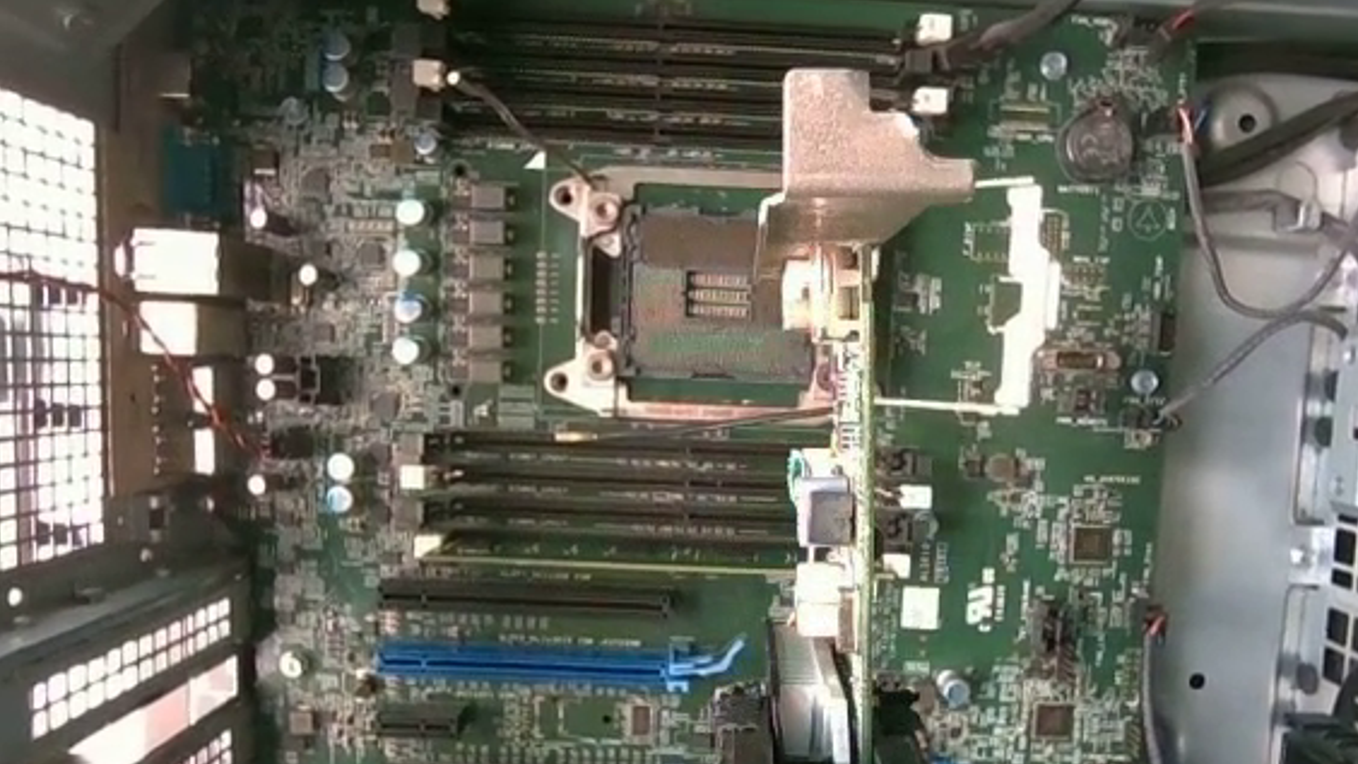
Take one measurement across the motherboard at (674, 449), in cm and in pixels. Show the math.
True span ≈ 28.6 cm
Edges: (236, 437), (1158, 463)
Span in the image = √((1158 - 236)² + (463 - 437)²) = 922 px
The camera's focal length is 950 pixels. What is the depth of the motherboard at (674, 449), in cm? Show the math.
Distance = focal length · true span / span in the image = 950 · 28.6 / 922 = 29.5 cm
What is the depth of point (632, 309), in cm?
28.9
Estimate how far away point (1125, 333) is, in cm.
29.6
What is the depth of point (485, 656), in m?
0.30
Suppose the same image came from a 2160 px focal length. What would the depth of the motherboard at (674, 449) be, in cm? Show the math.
Distance = focal length · true span / span in the image = 2160 · 28.6 / 922 = 67.0 cm
